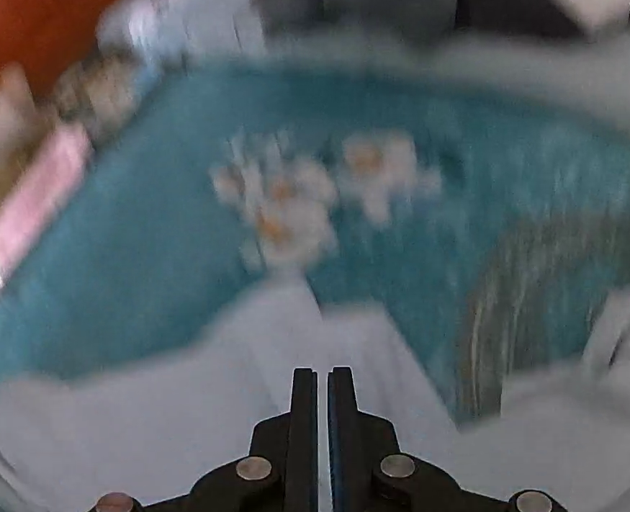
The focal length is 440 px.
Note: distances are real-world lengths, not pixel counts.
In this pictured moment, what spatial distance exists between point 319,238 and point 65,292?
0.289 m

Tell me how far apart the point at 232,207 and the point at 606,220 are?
0.986 feet

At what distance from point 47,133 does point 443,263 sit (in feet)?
1.798

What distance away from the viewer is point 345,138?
375 millimetres

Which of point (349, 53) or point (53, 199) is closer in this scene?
point (349, 53)

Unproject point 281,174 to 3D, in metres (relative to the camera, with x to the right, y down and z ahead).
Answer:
(-0.030, -0.071, 0.382)

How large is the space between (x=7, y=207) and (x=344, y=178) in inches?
17.89

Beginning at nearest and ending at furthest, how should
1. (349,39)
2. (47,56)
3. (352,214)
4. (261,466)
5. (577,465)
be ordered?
(261,466) < (577,465) < (352,214) < (349,39) < (47,56)

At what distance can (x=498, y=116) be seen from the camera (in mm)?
324

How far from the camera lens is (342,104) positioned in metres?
0.401

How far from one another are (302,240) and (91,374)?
0.224 meters

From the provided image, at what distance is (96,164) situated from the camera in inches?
20.77

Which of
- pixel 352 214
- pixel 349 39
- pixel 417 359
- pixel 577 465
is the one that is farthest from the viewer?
pixel 349 39

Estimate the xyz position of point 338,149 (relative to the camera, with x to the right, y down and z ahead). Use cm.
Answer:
(2.0, -9.2, 37.1)

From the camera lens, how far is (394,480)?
0.074m

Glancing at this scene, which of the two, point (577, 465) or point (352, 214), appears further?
point (352, 214)

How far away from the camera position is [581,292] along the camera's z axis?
23.3 centimetres

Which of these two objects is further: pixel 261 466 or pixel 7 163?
pixel 7 163

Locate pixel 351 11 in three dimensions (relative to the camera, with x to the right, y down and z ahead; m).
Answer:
(0.029, -0.196, 0.314)

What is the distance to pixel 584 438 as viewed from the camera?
0.189 metres

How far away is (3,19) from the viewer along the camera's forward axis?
0.698 m

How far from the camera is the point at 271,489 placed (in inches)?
2.97

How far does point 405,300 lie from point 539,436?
0.120 m
